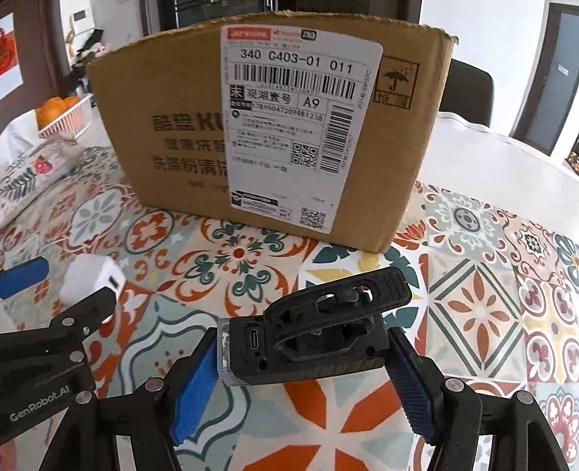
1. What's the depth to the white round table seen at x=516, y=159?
about 32.9 centimetres
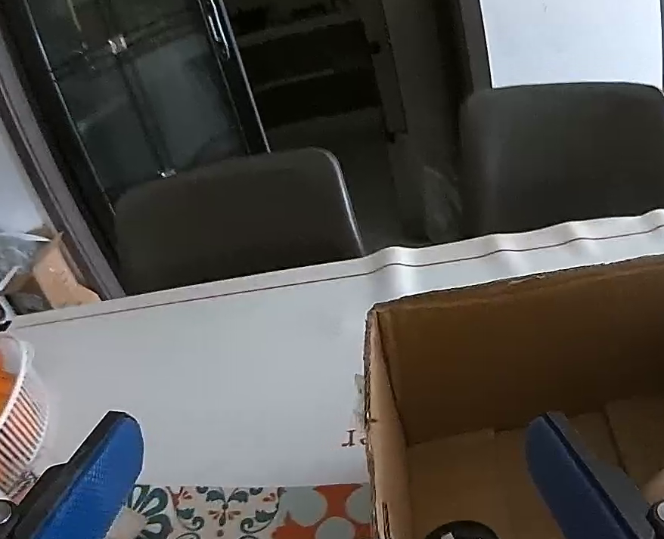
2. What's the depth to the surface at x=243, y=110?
about 141.5 centimetres
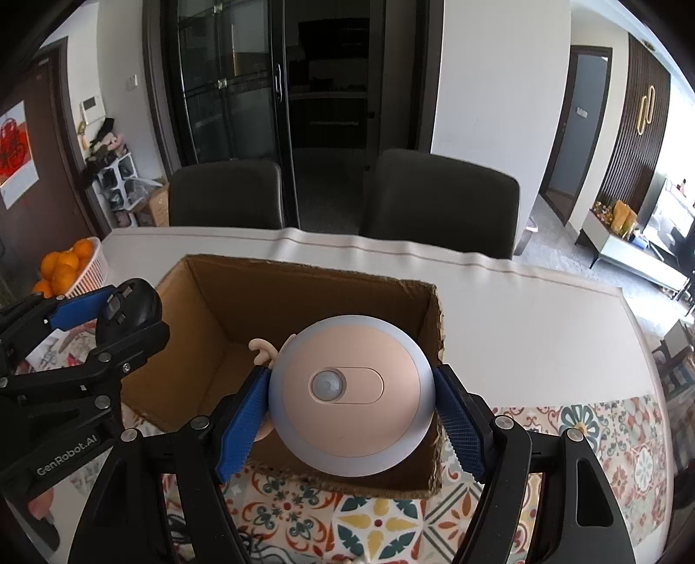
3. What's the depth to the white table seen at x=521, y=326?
about 36.1 centimetres
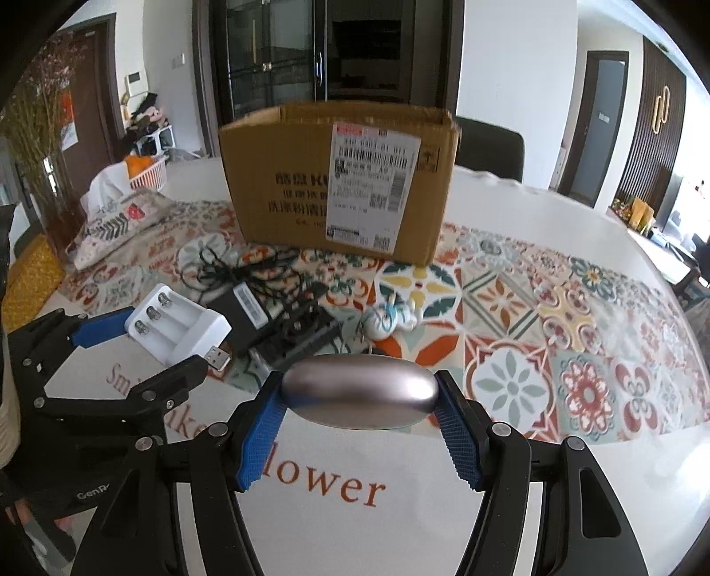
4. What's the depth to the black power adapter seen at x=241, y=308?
about 20.4 centimetres
